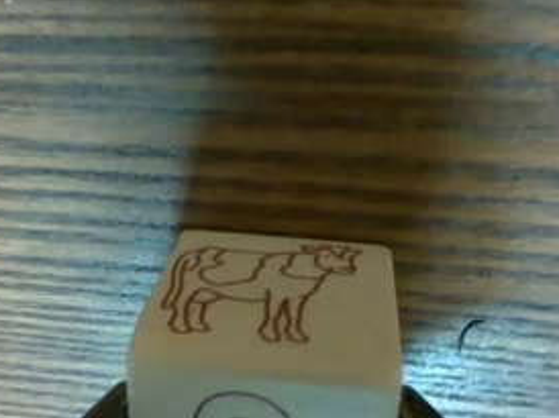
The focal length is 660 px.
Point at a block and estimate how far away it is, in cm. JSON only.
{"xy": [268, 335], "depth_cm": 7.6}
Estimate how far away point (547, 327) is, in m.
0.098
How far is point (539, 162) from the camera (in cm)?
8.9
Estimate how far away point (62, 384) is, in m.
0.116
